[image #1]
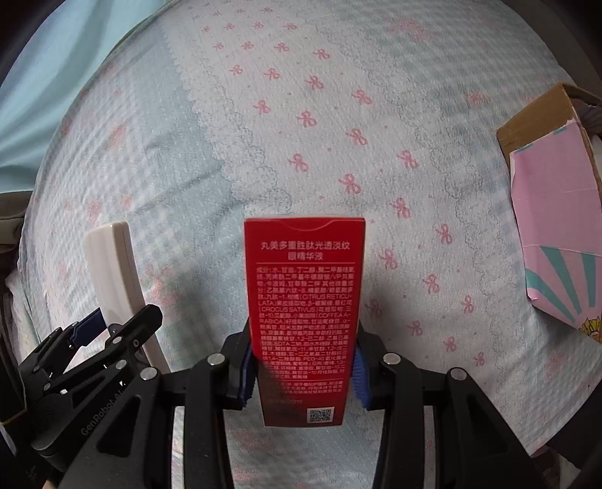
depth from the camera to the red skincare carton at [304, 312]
8.1 cm.
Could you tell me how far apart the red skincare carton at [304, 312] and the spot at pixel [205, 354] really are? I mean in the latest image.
16.3 cm.
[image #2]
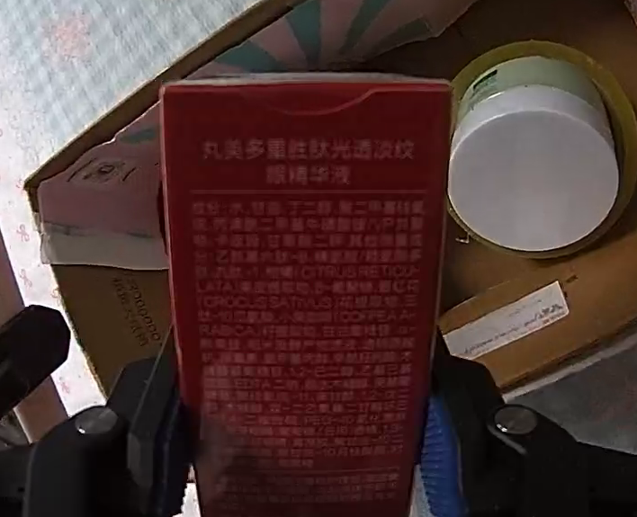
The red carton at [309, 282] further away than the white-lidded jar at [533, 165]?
Nope.
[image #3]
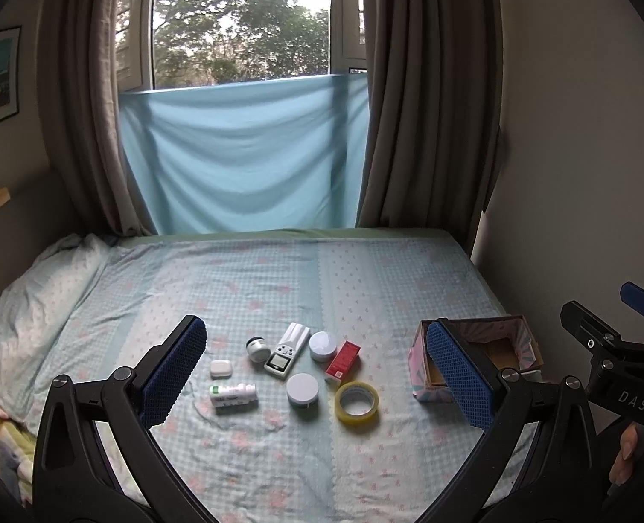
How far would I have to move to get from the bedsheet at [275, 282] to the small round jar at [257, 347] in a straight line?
28.1 cm.
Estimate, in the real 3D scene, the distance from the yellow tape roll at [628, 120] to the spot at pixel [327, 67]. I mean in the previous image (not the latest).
14.9 cm.
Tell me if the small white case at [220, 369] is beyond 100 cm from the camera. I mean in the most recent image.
Nope.
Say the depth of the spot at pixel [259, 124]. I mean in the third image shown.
100.7 cm.
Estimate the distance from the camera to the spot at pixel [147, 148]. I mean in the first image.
18.4 cm.
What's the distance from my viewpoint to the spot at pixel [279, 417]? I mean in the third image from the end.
9.3 cm.
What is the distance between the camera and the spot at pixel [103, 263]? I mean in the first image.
11.8 cm.
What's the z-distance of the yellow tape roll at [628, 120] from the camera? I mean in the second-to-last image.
20.1 cm.
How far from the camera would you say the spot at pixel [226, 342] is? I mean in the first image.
9.0 cm.
